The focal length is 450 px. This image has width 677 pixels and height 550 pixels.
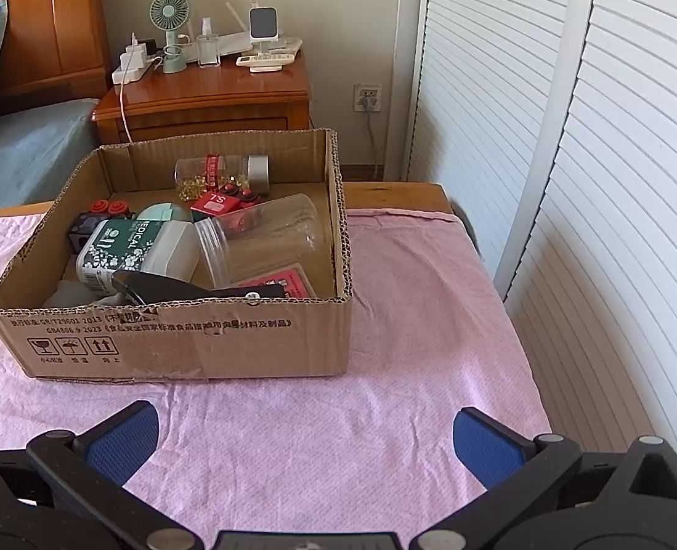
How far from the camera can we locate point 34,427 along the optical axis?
0.266 metres

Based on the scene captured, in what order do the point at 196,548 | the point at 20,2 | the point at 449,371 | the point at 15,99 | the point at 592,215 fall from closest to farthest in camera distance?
1. the point at 196,548
2. the point at 449,371
3. the point at 592,215
4. the point at 20,2
5. the point at 15,99

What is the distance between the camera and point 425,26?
1.137m

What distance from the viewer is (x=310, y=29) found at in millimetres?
1181

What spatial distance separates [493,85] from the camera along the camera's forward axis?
0.796 meters

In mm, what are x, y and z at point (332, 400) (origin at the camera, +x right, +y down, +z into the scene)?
(-3, 85, 304)

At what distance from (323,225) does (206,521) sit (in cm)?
27.7

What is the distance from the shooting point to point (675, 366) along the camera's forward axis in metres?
0.353

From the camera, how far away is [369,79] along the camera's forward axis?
1.306 meters

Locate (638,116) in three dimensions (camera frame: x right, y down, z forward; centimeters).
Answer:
(31.7, -17.0, 38.7)

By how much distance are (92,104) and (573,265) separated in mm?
1054

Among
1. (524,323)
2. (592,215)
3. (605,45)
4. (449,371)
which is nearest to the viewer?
(449,371)

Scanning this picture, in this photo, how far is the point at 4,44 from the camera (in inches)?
33.40

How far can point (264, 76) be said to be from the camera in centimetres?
97.2

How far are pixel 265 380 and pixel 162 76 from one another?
3.155 feet

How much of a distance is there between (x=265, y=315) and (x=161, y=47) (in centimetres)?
110.0

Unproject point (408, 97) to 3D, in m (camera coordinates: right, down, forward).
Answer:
(0.219, -0.544, 1.321)

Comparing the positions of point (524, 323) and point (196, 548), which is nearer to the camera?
point (196, 548)

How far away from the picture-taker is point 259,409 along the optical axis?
0.295 metres

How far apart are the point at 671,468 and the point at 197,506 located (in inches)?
9.94

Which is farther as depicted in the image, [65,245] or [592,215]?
[592,215]

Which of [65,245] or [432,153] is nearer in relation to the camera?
[65,245]

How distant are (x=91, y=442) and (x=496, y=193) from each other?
2.794 feet
